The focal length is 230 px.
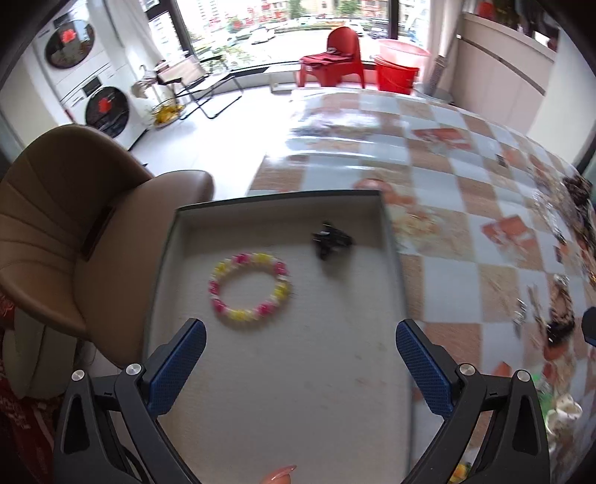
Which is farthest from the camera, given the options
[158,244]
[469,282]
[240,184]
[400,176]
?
[240,184]

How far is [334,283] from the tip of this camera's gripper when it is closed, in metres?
0.07

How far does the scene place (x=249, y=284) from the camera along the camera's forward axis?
7.92 inches

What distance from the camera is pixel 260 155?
115.3 cm

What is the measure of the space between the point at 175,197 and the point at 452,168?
53.3cm

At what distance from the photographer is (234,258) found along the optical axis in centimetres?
20.6

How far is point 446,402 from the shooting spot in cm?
5.4

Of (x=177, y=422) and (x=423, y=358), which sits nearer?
(x=423, y=358)

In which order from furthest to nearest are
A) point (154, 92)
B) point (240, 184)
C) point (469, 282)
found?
1. point (154, 92)
2. point (240, 184)
3. point (469, 282)

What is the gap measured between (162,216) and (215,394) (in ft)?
1.34

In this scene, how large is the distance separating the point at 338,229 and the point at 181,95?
1.92 metres

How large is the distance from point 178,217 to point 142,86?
6.869 feet

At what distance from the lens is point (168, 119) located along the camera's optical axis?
5.250 feet

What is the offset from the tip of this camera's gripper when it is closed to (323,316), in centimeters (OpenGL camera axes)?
(1.9, -1.6, -5.1)

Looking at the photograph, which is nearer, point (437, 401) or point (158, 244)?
point (437, 401)

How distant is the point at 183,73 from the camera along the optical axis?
1.26 m

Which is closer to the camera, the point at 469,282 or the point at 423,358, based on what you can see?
the point at 423,358

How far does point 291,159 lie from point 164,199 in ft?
1.16

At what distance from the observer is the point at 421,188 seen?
0.772 feet

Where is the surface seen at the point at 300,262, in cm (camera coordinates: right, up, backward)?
(0.0, -0.7, -20.6)

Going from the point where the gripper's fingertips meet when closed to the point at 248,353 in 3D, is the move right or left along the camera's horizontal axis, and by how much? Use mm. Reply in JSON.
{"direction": "left", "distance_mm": 43}

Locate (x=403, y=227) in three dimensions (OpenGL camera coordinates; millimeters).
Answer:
(105, 28, -216)

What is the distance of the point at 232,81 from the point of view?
157.8 centimetres

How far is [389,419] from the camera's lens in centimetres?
13.7

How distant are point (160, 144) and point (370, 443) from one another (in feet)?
6.69

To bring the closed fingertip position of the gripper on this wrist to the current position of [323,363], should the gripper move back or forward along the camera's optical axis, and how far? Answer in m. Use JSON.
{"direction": "forward", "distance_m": 0.034}

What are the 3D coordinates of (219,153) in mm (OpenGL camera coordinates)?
(-485, 600, -1216)
